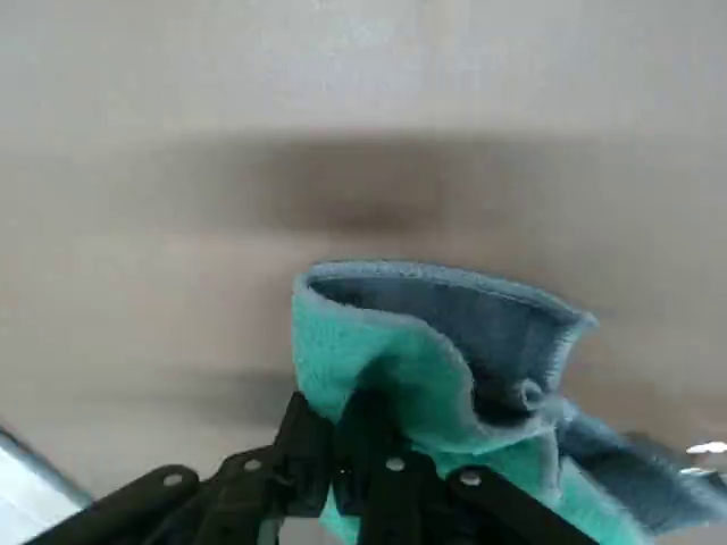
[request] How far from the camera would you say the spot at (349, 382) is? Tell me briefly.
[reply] The distance from the camera to the spot at (349, 382) is 13.4cm.
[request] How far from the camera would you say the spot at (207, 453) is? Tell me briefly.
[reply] The distance from the camera to the spot at (207, 453) is 19.4cm.
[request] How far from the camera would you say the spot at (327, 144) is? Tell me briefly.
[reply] The distance from the camera to the spot at (327, 144) is 14.0cm.
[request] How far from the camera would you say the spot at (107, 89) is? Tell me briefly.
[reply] The distance from the camera to the spot at (107, 89) is 13.7cm.
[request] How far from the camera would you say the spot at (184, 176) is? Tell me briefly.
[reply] The distance from the camera to the spot at (184, 176) is 14.7cm.
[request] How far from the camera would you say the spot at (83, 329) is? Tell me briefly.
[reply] The distance from the camera to the spot at (83, 329) is 17.3cm.
